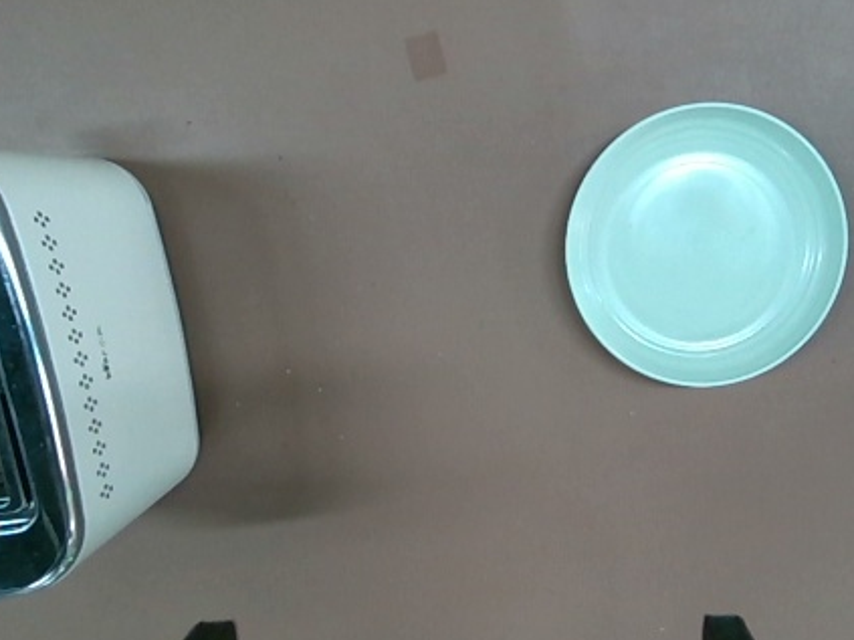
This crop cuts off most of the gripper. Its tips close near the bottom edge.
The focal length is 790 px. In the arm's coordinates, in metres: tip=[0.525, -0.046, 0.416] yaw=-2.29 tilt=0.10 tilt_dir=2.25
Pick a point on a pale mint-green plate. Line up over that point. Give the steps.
Pale mint-green plate: at (705, 243)
Where the gripper would land: (521, 315)
Gap right in the image ≈ 0.135 m
Gap up in the image ≈ 0.051 m
Image right, in the arm's axes = (cos(yaw), sin(yaw)) = (cos(-2.29), sin(-2.29)) = (-0.659, -0.752)
Image up, in the arm's axes = (-sin(yaw), cos(yaw)) = (0.752, -0.659)
Move = gap right × image right + gap up × image up = 0.135 × (-0.659, -0.752) + 0.051 × (0.752, -0.659) = (-0.051, -0.135) m
New position = tip + move = (0.525, -0.046) + (-0.051, -0.135) = (0.474, -0.181) m
Distance to move = √((-0.051)² + (-0.135)²) = 0.144 m
Lined up before the move (within 0.02 m)? 0.144 ≥ 0.02, so no
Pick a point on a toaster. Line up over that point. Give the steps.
Toaster: at (15, 372)
Where the gripper would land: (521, 315)
Gap right in the image ≈ -0.262 m
Gap up in the image ≈ 0.003 m
Image right, in the arm's axes = (cos(yaw), sin(yaw)) = (cos(-2.29), sin(-2.29)) = (-0.659, -0.752)
Image up, in the arm's axes = (-sin(yaw), cos(yaw)) = (0.752, -0.659)
Move = gap right × image right + gap up × image up = -0.262 × (-0.659, -0.752) + 0.003 × (0.752, -0.659) = (0.175, 0.195) m
New position = tip + move = (0.525, -0.046) + (0.175, 0.195) = (0.700, 0.149) m
Distance to move = √(0.175² + 0.195²) = 0.262 m
Lined up before the move (within 0.02 m)? 0.262 ≥ 0.02, so no
